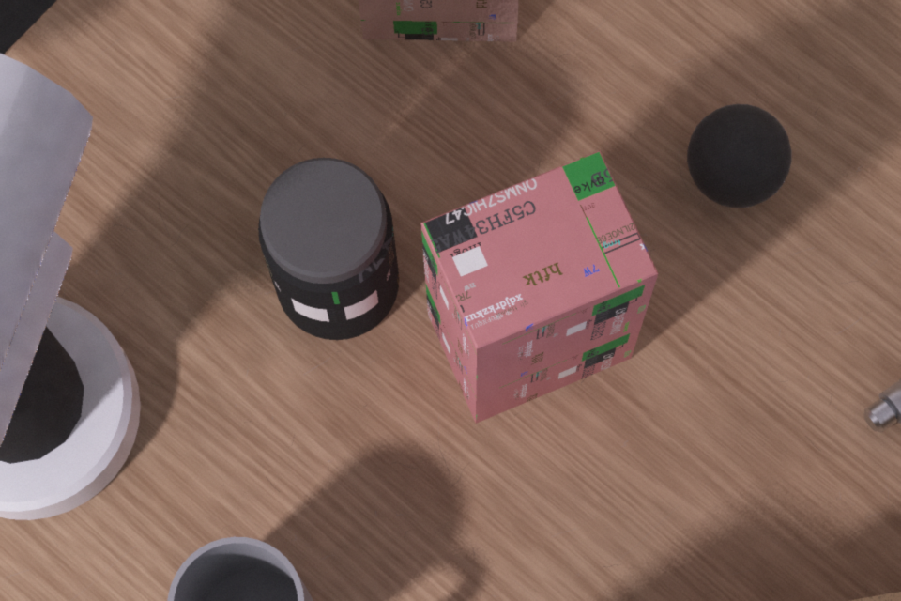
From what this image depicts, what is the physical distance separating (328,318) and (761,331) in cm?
24.0

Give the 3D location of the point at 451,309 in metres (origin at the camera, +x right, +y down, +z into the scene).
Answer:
(0.001, 0.004, 0.957)

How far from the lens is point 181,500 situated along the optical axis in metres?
1.067

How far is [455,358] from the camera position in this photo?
103.8cm

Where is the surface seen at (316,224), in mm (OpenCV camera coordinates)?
(-66, -37, 982)

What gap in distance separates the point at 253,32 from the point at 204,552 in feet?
1.075

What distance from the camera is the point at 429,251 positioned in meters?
0.950

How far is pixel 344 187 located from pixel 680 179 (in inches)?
8.73

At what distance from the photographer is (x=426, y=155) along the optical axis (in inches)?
44.06

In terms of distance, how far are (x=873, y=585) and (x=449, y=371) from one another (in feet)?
0.831

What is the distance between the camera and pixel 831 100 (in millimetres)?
1126

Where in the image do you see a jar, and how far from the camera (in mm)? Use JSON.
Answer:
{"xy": [329, 248], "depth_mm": 979}

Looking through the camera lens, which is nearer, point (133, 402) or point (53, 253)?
point (53, 253)

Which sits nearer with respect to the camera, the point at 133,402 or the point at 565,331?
the point at 565,331

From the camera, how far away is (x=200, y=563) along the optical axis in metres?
0.980

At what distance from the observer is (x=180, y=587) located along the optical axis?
970mm

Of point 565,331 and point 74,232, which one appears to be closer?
point 565,331

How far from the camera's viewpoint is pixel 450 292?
3.051 feet
